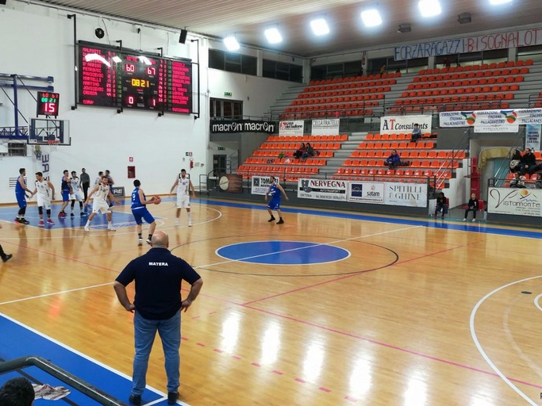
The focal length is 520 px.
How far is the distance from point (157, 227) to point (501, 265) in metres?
10.3

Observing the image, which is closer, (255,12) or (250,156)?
(255,12)

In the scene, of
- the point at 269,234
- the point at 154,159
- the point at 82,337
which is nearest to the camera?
the point at 82,337

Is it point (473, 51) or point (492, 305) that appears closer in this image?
point (492, 305)

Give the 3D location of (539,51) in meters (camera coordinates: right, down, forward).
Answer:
(14.71, -8.33, 28.34)

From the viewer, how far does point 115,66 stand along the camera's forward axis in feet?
82.7

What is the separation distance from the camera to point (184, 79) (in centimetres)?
2851

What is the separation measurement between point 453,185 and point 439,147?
3.07 metres

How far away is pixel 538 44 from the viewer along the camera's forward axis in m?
26.3

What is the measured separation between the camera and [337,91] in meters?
33.1

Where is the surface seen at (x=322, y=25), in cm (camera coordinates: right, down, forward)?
(239, -820, 2391)

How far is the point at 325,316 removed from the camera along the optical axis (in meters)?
7.67

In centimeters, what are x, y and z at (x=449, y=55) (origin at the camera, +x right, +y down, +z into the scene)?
(1068, -885, 3091)

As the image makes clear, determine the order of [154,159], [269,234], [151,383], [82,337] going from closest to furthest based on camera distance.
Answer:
[151,383] < [82,337] < [269,234] < [154,159]

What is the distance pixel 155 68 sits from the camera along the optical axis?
26824mm

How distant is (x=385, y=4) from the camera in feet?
76.4

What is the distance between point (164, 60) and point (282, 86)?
36.7 ft

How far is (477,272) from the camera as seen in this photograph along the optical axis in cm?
1065

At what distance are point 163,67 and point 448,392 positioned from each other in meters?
25.0

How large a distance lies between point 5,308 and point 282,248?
272 inches

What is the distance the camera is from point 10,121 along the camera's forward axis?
73.9ft

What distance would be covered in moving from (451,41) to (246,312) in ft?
85.3
